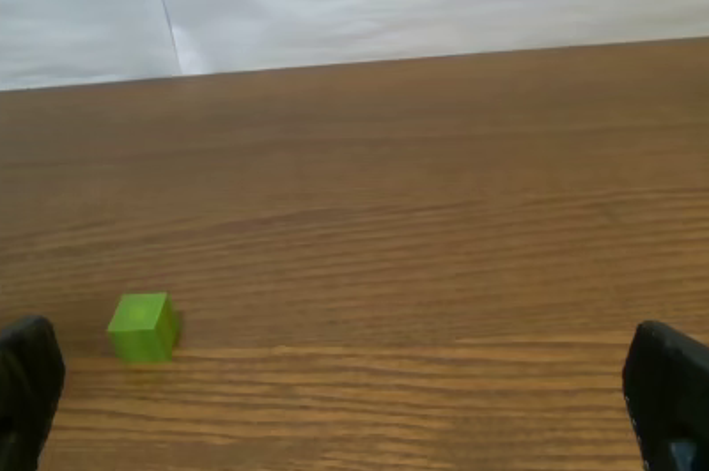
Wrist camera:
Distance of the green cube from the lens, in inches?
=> 12 inches
